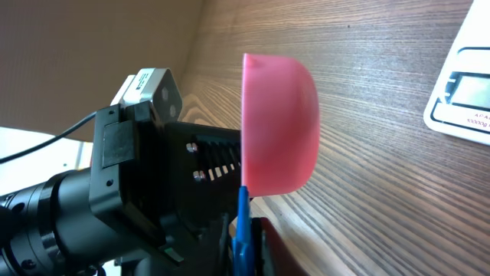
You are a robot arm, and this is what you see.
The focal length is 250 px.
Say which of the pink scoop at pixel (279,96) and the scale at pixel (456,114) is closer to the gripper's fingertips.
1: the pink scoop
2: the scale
1: the pink scoop
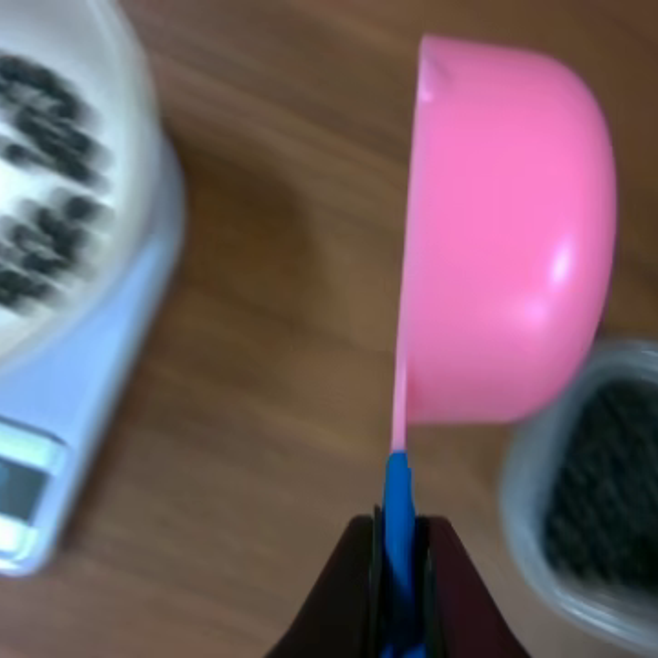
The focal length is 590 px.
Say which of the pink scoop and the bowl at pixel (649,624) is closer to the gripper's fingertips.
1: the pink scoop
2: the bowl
1: the pink scoop
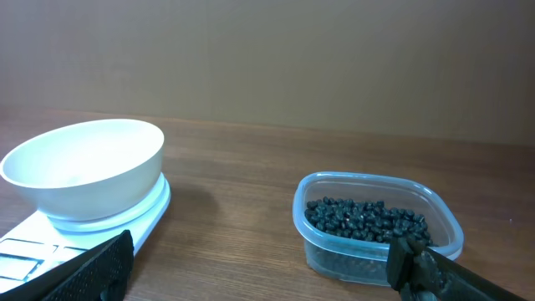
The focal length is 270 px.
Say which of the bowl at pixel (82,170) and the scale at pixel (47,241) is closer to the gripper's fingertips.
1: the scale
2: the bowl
1: the scale
